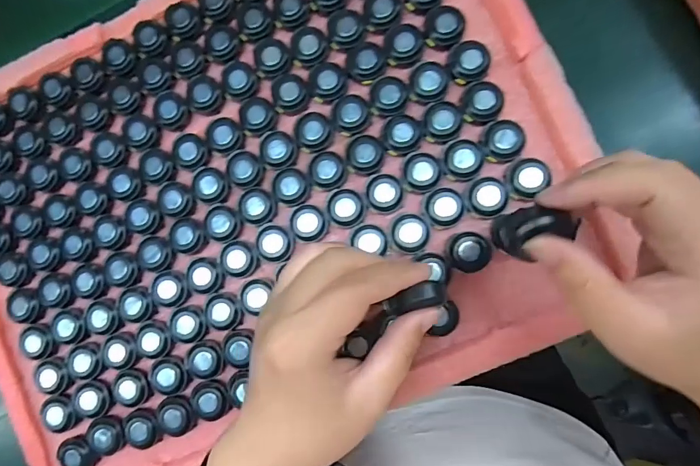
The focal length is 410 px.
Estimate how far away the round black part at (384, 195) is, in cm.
30.2
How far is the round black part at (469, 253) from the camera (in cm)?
29.3
